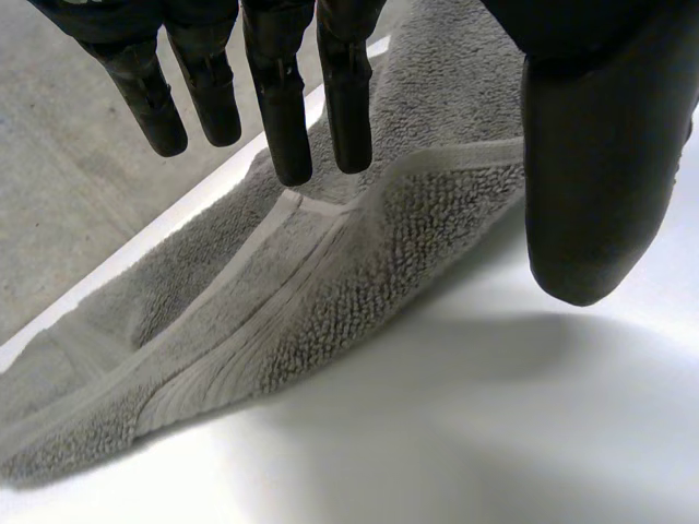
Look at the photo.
Q: Of the surface at (x=198, y=189) and the surface at (x=39, y=210), which one is farther from the camera?
A: the surface at (x=198, y=189)
Q: What's the straight distance from the surface at (x=319, y=105) over to the surface at (x=48, y=318) (cm)? No need to be exact.
A: 50 cm
Q: Distance of the surface at (x=13, y=295) from camera < 90 cm? Write 1 for yes and 0 for no.
A: 1
Q: Check if the surface at (x=30, y=312) is closer to camera than the surface at (x=319, y=105). Write 1 for yes and 0 for no.
A: 1
